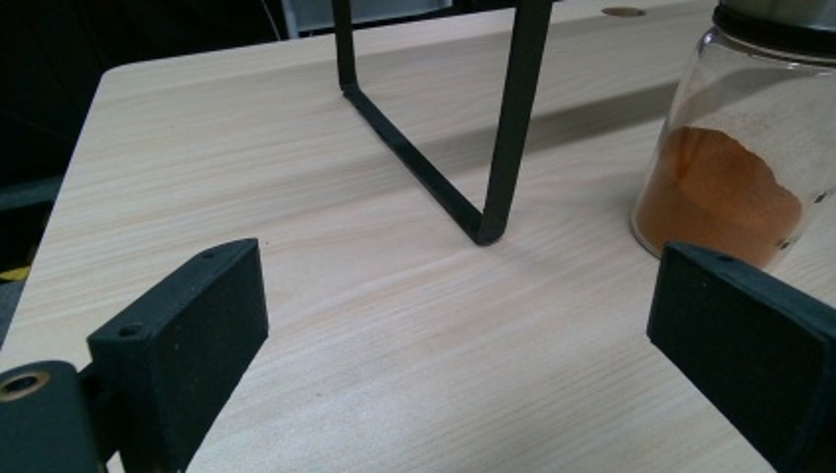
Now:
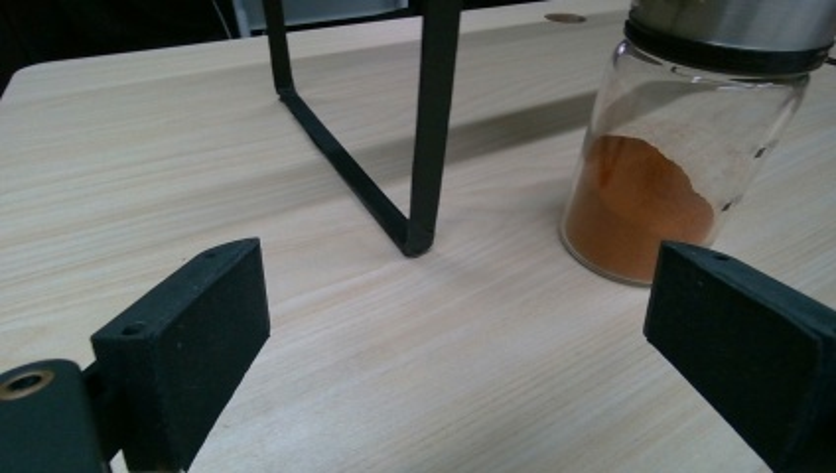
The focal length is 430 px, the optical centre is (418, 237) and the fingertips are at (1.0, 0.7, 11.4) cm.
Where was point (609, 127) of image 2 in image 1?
[688, 118]
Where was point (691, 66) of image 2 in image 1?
[790, 52]
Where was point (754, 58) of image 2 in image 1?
out of view
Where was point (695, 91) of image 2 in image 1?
[788, 79]
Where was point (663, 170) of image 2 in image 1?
[744, 162]
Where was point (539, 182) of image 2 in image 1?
[608, 175]
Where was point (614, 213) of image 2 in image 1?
[693, 205]
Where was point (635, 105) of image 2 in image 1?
[719, 95]
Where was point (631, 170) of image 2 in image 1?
[710, 162]
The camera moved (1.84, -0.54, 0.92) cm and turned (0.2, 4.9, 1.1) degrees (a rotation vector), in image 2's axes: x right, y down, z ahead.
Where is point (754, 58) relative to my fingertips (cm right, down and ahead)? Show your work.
In image 1: out of view, so can't triangulate
Depth by eye ~ 15.1 cm
Right of the camera ~ 11.9 cm
Down from the camera ~ -6.4 cm
Offset = (right, down, depth) - fingertips = (11.9, -6.4, 15.1) - (1.0, 0.7, 11.4) = (10.9, -7.1, 3.7) cm
Would the fingertips close on that exact spot? no
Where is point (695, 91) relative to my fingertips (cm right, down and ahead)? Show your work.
In image 1: (788, 79)
Lens distortion: small
With the camera's turn undone = (788, 79) rotated by (-0.2, -4.9, -1.1) degrees = (725, 85)
Disparity in x = 725 - 695 = 30 px
Pixels from centre = 725 - 418 = 307 px
Depth = (focal length * move right - pixels from centre * move ahead) / disparity = (430 * 1.84 - 307 * 0.92) / 30 = (791.2 - 282.44) / 30 = 508.76 / 30 = 17.0 cm
Right of the camera ~ 11.1 cm
Down from the camera ~ -5.8 cm
Offset = (right, down, depth) - fingertips = (11.1, -5.8, 17.0) - (1.0, 0.7, 11.4) = (10.1, -6.5, 5.6) cm
Would the fingertips close on that exact spot? no
